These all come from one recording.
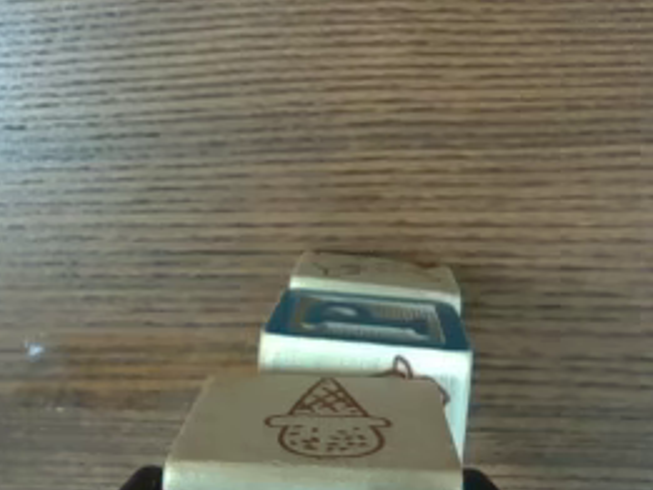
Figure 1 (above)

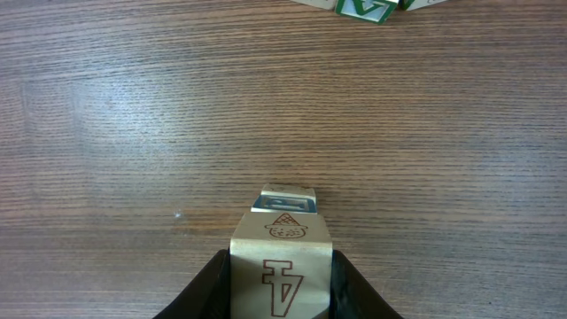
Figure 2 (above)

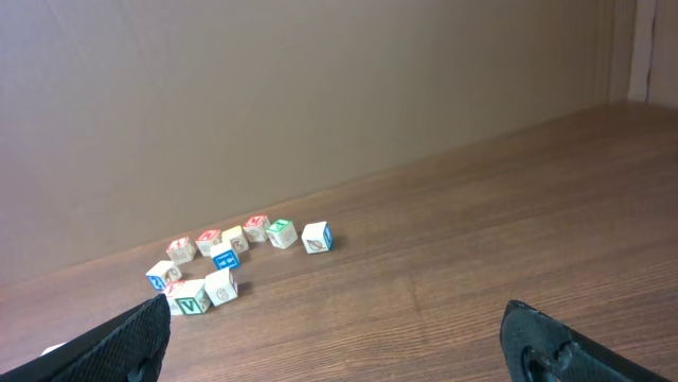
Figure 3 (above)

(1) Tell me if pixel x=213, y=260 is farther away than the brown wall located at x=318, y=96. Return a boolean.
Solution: false
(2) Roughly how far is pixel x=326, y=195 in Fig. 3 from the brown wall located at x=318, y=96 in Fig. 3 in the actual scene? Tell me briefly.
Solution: Roughly 17.2 cm.
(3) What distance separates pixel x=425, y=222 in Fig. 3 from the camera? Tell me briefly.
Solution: Close to 45.0 cm.
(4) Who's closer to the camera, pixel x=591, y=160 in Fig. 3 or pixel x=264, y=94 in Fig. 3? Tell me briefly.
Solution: I'd say pixel x=591, y=160 in Fig. 3.
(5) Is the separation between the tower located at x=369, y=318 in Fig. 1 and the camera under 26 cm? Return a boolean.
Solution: true
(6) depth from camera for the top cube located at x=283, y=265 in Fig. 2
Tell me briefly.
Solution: That's 8.7 cm.
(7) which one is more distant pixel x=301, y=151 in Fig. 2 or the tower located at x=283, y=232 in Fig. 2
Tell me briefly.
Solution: Pixel x=301, y=151 in Fig. 2 is further away.
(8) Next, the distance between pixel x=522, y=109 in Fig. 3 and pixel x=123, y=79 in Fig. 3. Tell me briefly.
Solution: Best guess: 67.2 cm.
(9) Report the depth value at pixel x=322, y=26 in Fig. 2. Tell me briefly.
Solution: Looks like 17.6 cm.
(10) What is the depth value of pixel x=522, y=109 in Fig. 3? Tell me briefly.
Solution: Close to 60.7 cm.
